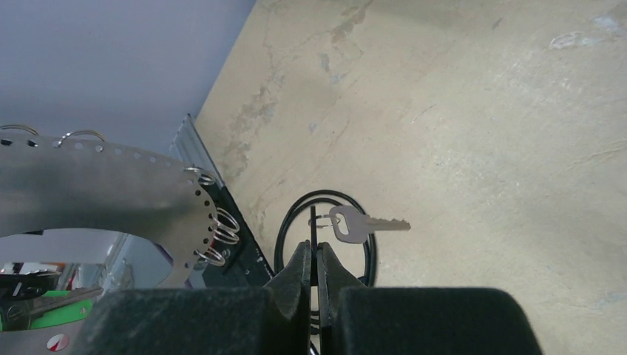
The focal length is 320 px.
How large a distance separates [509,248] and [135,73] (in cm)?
67.9

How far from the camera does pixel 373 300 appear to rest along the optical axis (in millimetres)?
34

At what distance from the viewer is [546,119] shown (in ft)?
0.81

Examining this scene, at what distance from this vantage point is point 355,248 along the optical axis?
345 millimetres

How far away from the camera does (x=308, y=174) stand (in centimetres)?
41.9

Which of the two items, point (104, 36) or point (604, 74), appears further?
point (104, 36)

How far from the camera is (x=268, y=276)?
42.7cm

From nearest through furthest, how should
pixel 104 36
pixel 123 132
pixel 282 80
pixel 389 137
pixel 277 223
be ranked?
pixel 389 137
pixel 277 223
pixel 282 80
pixel 104 36
pixel 123 132

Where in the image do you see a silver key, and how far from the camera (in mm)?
(362, 223), 343 mm

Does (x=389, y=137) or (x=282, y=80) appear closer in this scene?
(x=389, y=137)

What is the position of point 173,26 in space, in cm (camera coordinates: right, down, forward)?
(-27.7, -29.3, 60.2)

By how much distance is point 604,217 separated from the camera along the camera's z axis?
0.21m

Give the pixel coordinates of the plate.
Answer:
(103, 185)

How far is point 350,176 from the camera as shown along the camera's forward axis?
370mm

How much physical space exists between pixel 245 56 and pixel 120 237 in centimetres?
64.5

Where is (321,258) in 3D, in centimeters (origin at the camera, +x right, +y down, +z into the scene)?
(0.1, 2.7, 11.1)

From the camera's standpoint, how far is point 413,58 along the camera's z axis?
34.3 centimetres

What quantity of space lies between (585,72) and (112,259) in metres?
1.05

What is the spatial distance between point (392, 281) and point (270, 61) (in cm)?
40.8
